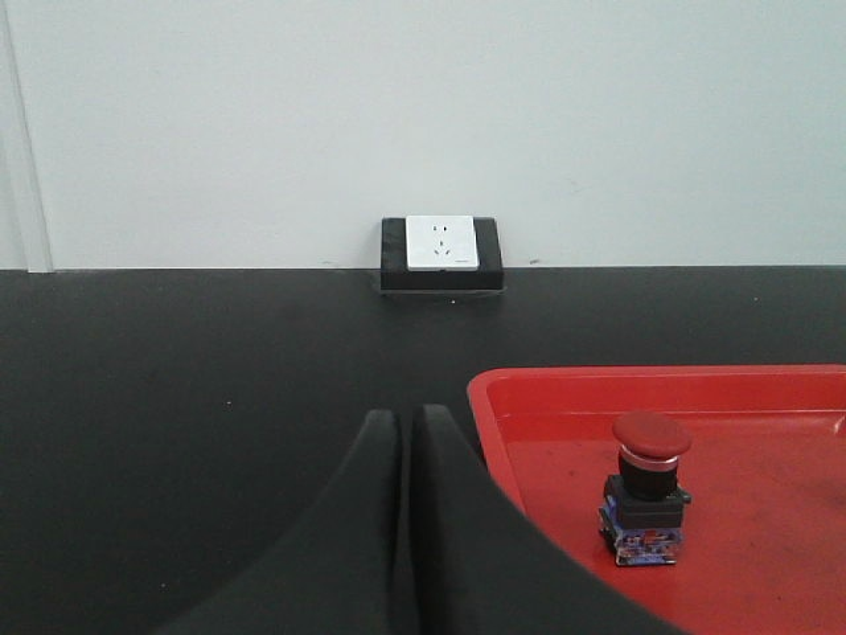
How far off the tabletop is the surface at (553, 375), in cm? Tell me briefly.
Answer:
Its height is 3.3 cm.
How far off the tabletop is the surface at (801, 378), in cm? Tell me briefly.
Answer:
It's 2.9 cm up.
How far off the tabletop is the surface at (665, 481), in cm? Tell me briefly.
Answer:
Its height is 5.7 cm.
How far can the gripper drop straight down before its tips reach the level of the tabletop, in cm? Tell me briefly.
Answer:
The drop is 19.6 cm.
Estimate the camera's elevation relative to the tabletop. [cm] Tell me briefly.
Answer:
It's 26.4 cm up.
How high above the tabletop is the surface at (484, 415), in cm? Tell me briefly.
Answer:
Its height is 3.4 cm.
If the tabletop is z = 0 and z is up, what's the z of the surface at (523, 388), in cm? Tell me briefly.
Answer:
It's 2.4 cm up.
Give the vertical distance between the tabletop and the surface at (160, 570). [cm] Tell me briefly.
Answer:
It's 0.0 cm up.
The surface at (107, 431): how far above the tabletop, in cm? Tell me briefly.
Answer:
Its height is 0.0 cm.
